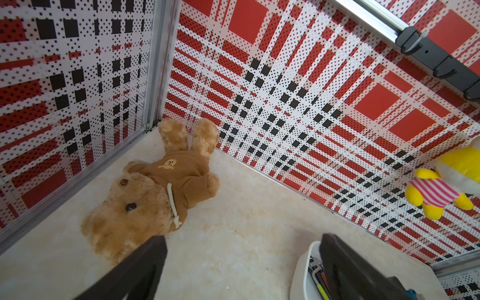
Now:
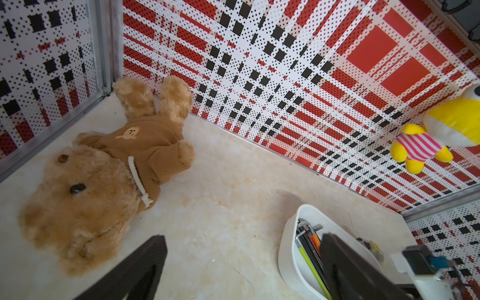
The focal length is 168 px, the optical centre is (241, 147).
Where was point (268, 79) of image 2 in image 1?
[283, 122]
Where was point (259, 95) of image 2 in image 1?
[275, 134]
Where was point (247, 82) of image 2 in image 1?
[265, 124]
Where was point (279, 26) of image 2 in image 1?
[293, 82]
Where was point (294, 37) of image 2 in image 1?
[306, 90]
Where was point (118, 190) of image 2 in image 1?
[158, 210]
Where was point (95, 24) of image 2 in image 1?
[150, 79]
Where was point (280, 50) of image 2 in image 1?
[294, 99]
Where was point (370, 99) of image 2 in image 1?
[380, 143]
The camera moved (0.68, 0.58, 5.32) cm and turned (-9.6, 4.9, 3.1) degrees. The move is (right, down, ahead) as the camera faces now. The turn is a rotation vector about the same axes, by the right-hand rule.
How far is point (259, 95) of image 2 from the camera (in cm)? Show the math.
Same point in image 1: (275, 134)
Lens distortion: small
With the camera's turn undone = (275, 134) rotated by (9.6, -4.9, -3.1) degrees = (259, 104)
Disparity in y = 104 - 95 = 9 px, too small to triangulate
Depth by eye ≈ 47.8 cm
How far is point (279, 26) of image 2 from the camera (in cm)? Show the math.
Same point in image 1: (293, 82)
Lens distortion: small, but non-square pixels can throw off triangulation
Depth by eye ≈ 35.8 cm
